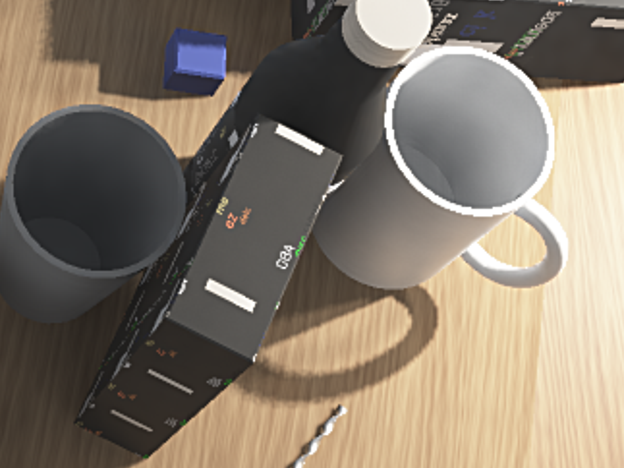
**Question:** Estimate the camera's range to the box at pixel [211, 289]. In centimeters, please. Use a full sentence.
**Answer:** Measured from the camera, the box at pixel [211, 289] is 72.1 cm away.

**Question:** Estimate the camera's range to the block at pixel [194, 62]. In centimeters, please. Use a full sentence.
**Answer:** Measured from the camera, the block at pixel [194, 62] is 92.2 cm away.

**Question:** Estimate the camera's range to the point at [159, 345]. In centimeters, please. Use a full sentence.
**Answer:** Measured from the camera, the point at [159, 345] is 73.9 cm away.

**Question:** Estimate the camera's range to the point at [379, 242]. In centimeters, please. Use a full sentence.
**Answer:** Measured from the camera, the point at [379, 242] is 89.4 cm away.

